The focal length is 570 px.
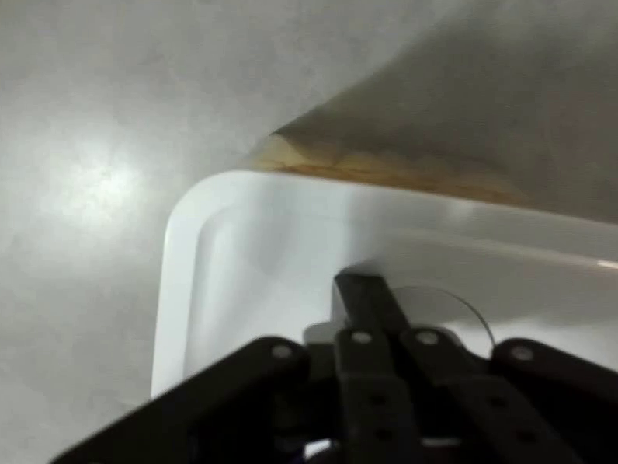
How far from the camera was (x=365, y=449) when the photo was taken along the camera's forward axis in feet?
0.279

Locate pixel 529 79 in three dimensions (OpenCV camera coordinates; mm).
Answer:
(112, -78, 305)

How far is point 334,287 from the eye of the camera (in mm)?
166

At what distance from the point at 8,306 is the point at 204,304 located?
24.3 centimetres

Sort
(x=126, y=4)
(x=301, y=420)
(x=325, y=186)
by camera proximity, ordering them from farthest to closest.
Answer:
(x=126, y=4), (x=325, y=186), (x=301, y=420)

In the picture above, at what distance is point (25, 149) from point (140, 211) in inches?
3.02

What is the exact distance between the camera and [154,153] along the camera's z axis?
0.325 meters

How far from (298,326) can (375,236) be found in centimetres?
3.8

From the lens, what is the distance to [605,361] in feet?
0.583

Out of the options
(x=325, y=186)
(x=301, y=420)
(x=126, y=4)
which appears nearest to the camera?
(x=301, y=420)

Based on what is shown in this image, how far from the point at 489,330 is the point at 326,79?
0.179m

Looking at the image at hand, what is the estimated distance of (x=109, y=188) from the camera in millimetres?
331

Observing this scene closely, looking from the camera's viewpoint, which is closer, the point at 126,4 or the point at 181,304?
the point at 181,304

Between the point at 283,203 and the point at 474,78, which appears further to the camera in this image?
the point at 474,78

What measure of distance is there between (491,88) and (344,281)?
19.0 centimetres

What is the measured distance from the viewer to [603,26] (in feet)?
0.975

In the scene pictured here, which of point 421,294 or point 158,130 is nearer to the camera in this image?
point 421,294

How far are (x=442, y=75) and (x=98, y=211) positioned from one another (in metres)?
0.210

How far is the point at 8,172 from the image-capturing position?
1.087ft

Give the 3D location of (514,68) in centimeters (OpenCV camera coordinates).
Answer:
(10.4, -8.4, 30.4)

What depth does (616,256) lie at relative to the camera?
16.7 centimetres

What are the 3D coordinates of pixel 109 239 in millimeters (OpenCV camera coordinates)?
(-122, 5, 340)

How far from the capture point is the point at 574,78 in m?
0.304
